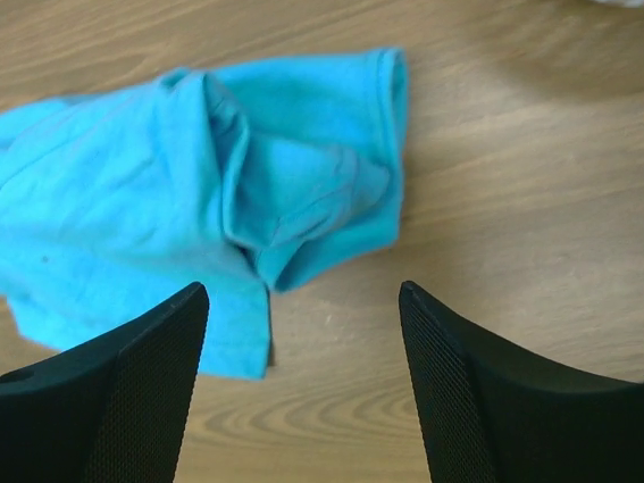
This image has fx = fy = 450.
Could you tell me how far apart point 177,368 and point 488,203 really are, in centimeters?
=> 14.9
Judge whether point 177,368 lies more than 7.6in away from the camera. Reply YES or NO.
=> NO.
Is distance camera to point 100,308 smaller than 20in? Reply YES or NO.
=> YES.
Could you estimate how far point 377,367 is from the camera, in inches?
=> 9.0
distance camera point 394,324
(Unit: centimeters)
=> 22.2
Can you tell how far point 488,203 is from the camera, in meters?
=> 0.200
